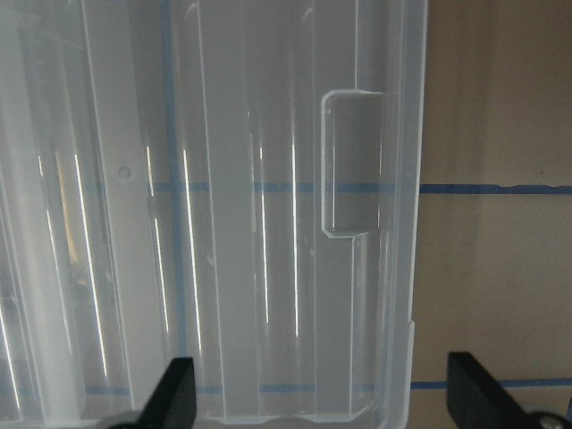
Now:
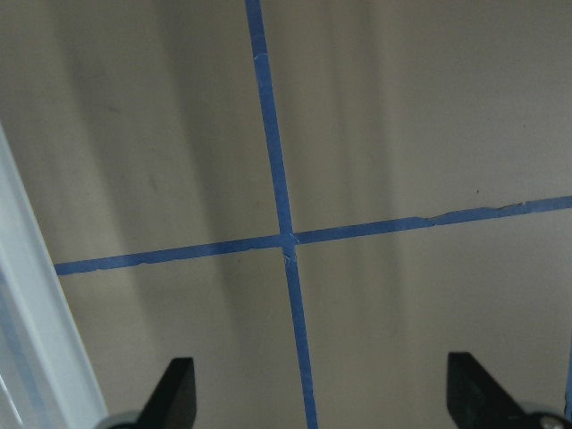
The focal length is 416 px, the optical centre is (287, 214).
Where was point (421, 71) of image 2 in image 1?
[517, 80]
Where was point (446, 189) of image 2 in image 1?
[520, 168]
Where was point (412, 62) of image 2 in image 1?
[512, 72]
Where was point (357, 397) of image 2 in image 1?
[427, 325]
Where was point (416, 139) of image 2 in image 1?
[506, 128]
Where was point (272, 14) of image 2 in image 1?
[426, 25]
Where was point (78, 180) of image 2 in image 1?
[263, 120]
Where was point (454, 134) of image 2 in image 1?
[532, 128]
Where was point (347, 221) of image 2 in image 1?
[447, 180]
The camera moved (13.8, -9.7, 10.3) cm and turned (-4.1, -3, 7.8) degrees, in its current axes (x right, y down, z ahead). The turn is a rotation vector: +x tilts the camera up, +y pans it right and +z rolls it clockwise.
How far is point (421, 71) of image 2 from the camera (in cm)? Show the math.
Same point in image 1: (517, 80)
Lens distortion: small
With the camera's turn undone = (517, 80) rotated by (4.1, 3, -7.8) degrees = (530, 8)
Shift in x = 530 − 421 = 109 px
Pixels from centre = 530 − 287 = 243 px
Depth = (focal length × move right − pixels from centre × move ahead) ÷ shift = (416 × 13.8 − 243 × 10.3) ÷ 109 = (5740.8 − 2502.9) ÷ 109 = 3237.9 ÷ 109 = 29.7 cm
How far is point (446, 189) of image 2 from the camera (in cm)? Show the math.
Same point in image 1: (520, 168)
Lens distortion: small
With the camera's turn undone = (520, 168) rotated by (4.1, 3, -7.8) degrees = (542, 101)
Shift in x = 542 − 446 = 96 px
Pixels from centre = 542 − 287 = 255 px
Depth = (focal length × move right − pixels from centre × move ahead) ÷ shift = (416 × 13.8 − 255 × 10.3) ÷ 96 = (5740.8 − 2626.5) ÷ 96 = 3114.3 ÷ 96 = 32.4 cm
